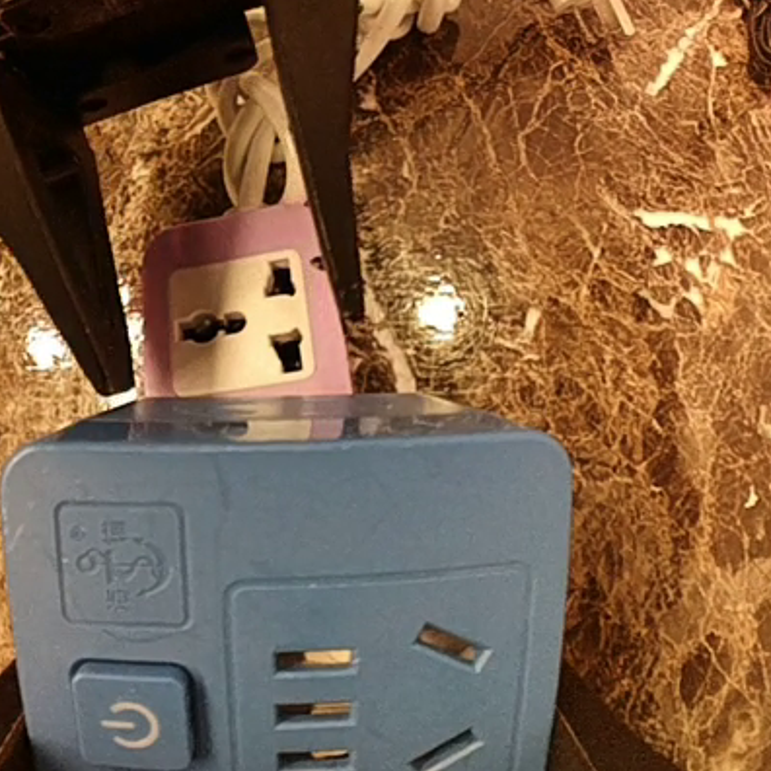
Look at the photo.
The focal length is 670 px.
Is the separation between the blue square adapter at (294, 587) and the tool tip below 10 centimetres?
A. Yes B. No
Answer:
A
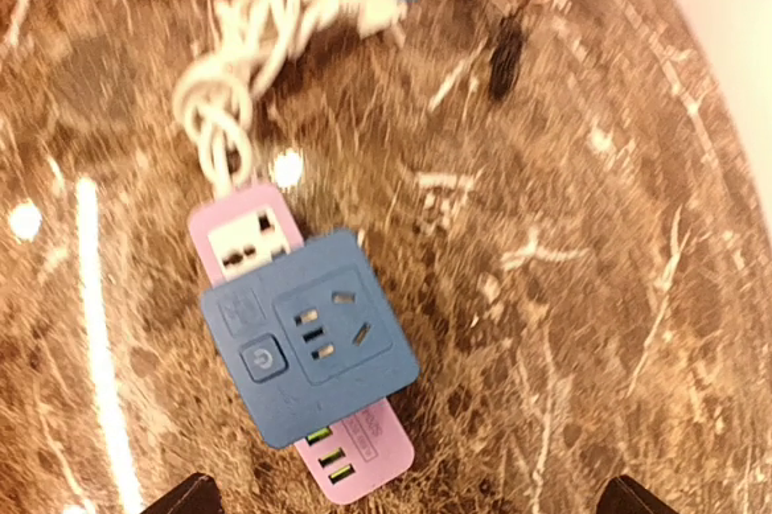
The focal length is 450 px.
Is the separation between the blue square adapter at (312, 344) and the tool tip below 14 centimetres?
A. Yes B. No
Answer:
A
